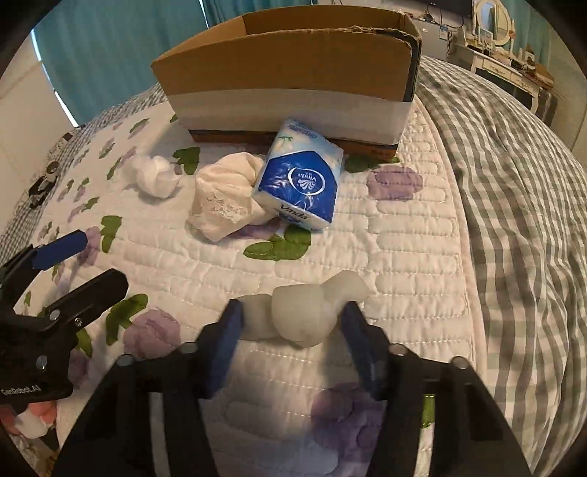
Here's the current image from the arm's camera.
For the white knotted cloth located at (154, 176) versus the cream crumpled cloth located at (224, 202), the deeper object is the white knotted cloth.
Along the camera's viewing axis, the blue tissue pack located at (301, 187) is 14 centimetres out.
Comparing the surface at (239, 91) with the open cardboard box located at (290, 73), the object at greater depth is the surface at (239, 91).
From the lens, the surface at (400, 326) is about 11 centimetres away.
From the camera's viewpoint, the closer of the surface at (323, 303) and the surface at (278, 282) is the surface at (323, 303).
